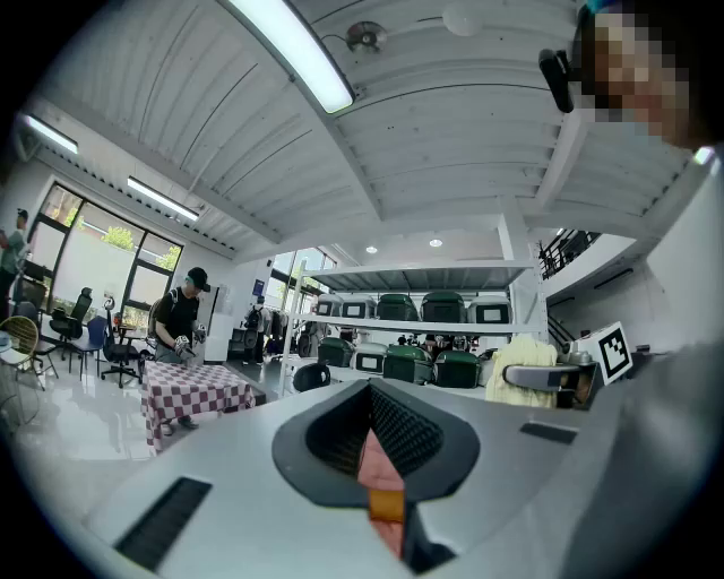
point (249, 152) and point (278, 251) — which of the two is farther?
point (278, 251)

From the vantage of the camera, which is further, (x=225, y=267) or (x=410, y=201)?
(x=225, y=267)

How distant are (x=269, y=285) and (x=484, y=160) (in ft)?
17.648

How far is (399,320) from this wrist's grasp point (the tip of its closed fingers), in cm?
119.5

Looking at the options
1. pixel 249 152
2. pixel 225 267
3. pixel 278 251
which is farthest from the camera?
pixel 225 267

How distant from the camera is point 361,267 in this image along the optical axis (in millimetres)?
1353

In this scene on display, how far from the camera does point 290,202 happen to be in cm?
203.9

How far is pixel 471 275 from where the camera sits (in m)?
1.187

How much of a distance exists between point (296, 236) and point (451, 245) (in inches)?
135.92

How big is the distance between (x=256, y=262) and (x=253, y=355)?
2403mm

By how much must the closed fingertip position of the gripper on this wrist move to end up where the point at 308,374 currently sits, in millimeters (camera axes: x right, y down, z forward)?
(-325, 421, 772)

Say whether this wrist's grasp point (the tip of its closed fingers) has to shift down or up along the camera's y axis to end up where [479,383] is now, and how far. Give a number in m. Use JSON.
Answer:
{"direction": "down", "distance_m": 0.573}

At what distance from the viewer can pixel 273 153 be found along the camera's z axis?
1.303 metres

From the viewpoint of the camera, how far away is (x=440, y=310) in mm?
1110

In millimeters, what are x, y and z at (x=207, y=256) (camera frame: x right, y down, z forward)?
(-3479, -774, 2966)

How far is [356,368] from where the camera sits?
4.356 ft

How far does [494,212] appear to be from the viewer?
1.455 meters

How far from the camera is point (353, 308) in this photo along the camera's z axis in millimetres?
1475

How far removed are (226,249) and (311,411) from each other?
4742 mm

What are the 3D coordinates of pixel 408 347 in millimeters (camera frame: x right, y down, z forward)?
(306, 393, 1127)

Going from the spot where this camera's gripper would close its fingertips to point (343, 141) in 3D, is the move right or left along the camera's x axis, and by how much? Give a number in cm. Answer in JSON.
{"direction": "left", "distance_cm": 18.4}

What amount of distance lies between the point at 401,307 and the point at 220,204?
2.702 metres

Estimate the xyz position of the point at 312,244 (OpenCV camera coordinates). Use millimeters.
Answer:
(-817, -730, 2587)

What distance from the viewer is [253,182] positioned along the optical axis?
5.468ft

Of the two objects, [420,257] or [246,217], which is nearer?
[246,217]

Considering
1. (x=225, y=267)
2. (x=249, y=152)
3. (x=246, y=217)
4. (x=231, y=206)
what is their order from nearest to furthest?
(x=249, y=152)
(x=231, y=206)
(x=246, y=217)
(x=225, y=267)

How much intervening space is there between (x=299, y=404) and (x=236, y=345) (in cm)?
457.8
